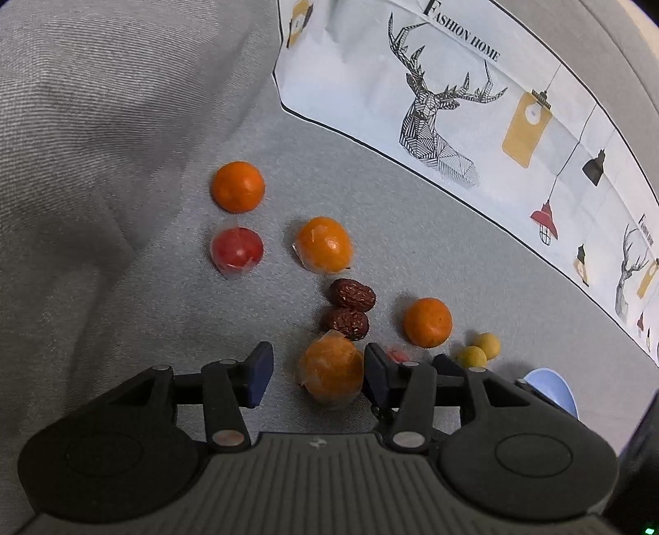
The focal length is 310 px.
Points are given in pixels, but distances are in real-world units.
### How far is the spot at (361, 156) from the spot at (142, 243)?
~0.225m

### How far is the spot at (225, 129) from the spot at (63, 215)?
~0.164m

### How far is the spot at (543, 289) from the spot at (498, 158)?
~0.195m

### Judging by depth only, is the spot at (142, 243) nearer to the viewer than the spot at (63, 215)?
nope

### Looking at this photo, what's the depth of the spot at (159, 47)?
~0.096m

